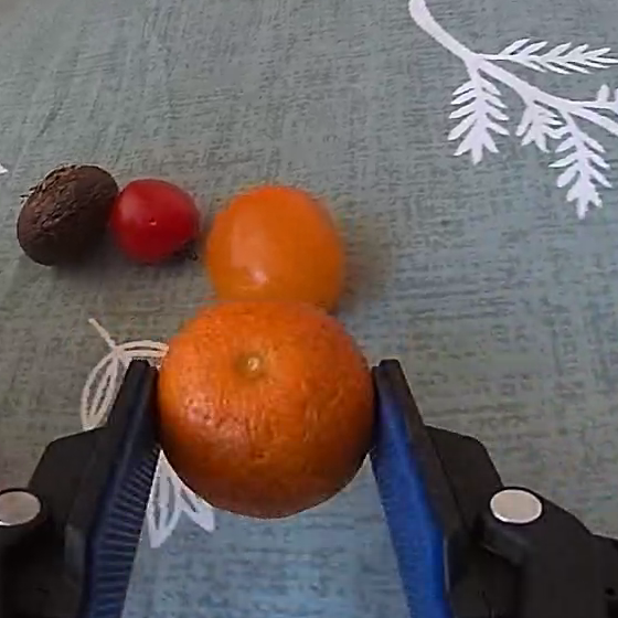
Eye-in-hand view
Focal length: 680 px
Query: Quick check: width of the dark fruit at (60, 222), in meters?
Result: 0.027m.
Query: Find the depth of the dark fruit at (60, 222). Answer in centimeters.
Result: 21.0cm.
